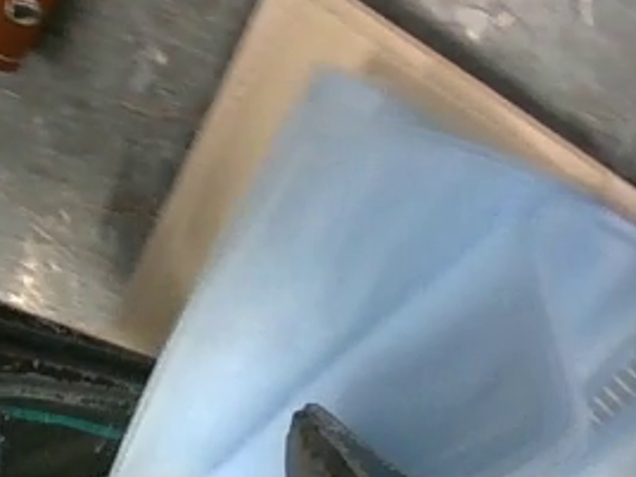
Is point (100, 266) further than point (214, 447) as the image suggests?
Yes

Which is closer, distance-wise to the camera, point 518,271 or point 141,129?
point 518,271

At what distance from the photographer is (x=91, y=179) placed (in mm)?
193

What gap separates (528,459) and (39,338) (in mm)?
86

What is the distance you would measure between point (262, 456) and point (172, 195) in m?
0.054

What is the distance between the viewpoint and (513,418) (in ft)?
0.501

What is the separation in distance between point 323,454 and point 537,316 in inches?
1.75

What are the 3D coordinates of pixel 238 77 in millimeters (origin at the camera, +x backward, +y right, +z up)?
(-169, -15, 29)

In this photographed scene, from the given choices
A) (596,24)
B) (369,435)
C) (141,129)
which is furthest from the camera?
(141,129)

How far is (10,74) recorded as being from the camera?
19.6 cm

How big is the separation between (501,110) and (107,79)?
7.9cm

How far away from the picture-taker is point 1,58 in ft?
0.594

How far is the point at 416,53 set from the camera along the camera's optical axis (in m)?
0.151

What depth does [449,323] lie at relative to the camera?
154 millimetres

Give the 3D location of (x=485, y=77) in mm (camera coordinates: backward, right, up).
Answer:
(-150, 25, 24)

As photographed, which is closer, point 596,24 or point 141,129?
point 596,24

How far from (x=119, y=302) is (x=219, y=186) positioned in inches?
1.61

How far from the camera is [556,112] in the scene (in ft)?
0.480

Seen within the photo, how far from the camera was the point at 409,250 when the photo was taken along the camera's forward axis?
154 millimetres

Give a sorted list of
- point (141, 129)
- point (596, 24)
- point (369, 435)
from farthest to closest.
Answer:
point (141, 129) → point (369, 435) → point (596, 24)

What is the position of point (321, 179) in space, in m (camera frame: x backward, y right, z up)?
(-0.156, 0.000, 0.010)

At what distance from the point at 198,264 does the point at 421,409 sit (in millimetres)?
54

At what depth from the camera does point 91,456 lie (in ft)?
0.554
